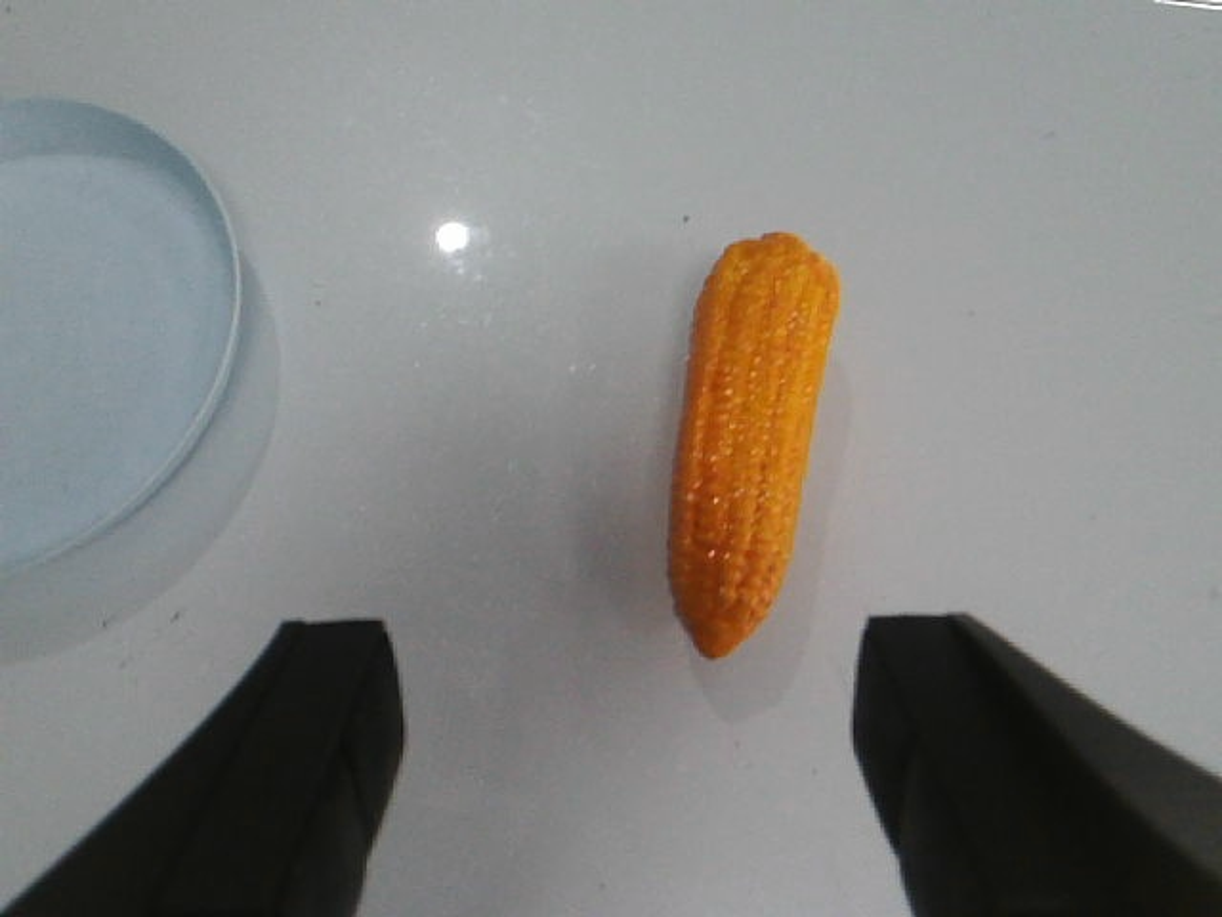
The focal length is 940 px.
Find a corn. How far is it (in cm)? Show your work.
Location: (770, 300)
Endpoints: (701, 653), (780, 234)
Span in the image = √((780 − 701)² + (653 − 234)²) = 426 px
Real span ≈ 13.7 cm
Depth = focal length × real span ÷ span in the image = 940 × 13.7 ÷ 426 = 30.2 cm
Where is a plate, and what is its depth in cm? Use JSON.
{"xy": [121, 300], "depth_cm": 35.0}
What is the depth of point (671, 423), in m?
0.331
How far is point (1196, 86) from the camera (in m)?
0.373
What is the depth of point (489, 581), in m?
0.314
